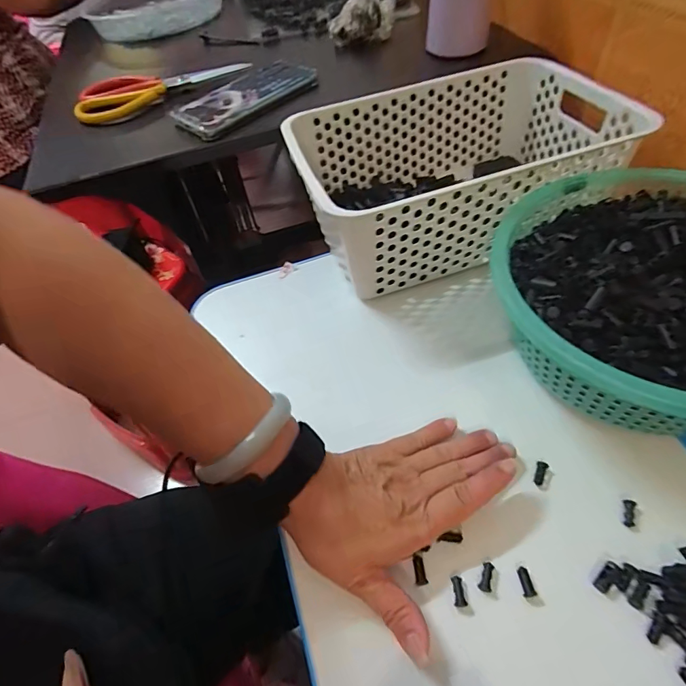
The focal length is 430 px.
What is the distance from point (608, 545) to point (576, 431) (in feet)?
0.255

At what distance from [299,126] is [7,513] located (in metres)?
0.501

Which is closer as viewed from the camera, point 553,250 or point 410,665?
point 410,665

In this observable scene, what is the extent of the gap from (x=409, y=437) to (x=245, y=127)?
372mm

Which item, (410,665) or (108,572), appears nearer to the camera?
(410,665)

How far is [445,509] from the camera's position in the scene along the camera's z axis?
0.275 m

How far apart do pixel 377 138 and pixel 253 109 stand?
14.4 cm

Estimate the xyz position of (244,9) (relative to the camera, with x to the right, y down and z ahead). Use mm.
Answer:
(-161, -543, 702)

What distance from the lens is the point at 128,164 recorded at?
446 millimetres

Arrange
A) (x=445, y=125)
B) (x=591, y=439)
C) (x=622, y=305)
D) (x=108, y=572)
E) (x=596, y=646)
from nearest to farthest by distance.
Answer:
(x=596, y=646)
(x=622, y=305)
(x=591, y=439)
(x=108, y=572)
(x=445, y=125)

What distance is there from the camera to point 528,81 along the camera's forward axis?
512mm

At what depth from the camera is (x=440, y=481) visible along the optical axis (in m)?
0.290

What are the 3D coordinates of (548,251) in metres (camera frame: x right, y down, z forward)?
(0.163, -0.072, 0.341)

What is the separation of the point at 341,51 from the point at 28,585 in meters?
0.690

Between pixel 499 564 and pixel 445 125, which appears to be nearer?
pixel 499 564

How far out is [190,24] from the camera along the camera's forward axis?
0.700 metres

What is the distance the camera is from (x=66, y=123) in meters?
0.525

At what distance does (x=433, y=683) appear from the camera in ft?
0.800

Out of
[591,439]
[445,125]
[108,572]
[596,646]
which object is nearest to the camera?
[596,646]

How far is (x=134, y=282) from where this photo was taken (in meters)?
0.237

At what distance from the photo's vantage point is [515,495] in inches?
11.89

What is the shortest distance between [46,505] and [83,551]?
0.139 metres

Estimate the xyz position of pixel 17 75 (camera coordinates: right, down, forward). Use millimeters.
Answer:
(-641, -527, 851)
